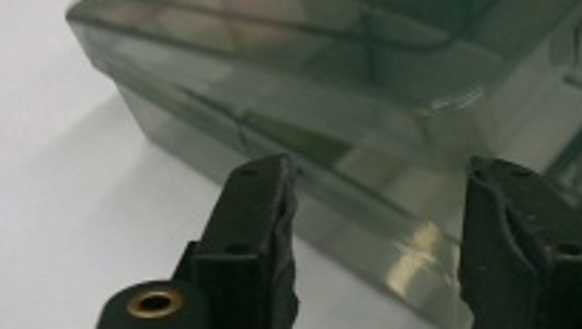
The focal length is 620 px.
1. Distance of point (526, 214) from the lens in mm?
around 80 mm
2. Depth of point (83, 109) from the viewer in mm?
around 226 mm
3. So how far away from us is point (560, 143) in this picture in mm?
around 123 mm
4. Of the two, point (518, 239) and point (109, 279), which one is farther back?
point (109, 279)
5. What's the 3D distance point (560, 143) to point (518, 239) in mm?
around 52 mm
6. What is the distance between the camera and point (46, 287) in mm?
around 173 mm
7. What distance separates point (234, 95) from the camera in mm?
around 150 mm
